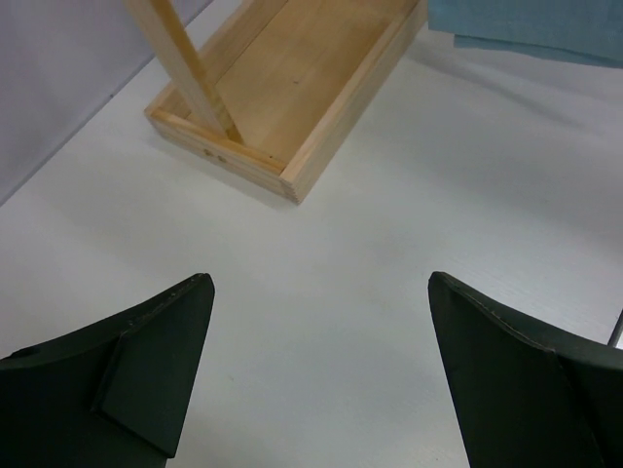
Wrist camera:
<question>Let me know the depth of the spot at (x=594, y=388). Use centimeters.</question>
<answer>The depth is 5.9 cm.</answer>
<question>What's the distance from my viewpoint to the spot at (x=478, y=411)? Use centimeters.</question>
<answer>I'd estimate 10.2 cm.</answer>
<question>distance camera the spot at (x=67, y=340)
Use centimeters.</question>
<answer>Maybe 8.5 cm.</answer>
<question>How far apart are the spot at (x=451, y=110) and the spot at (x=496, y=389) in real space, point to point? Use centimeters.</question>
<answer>About 44.0 cm, straight-line.</answer>
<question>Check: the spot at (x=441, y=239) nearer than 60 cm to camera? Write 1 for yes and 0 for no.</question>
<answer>1</answer>
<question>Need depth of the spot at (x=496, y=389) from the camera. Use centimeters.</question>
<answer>Estimated at 9.1 cm.</answer>
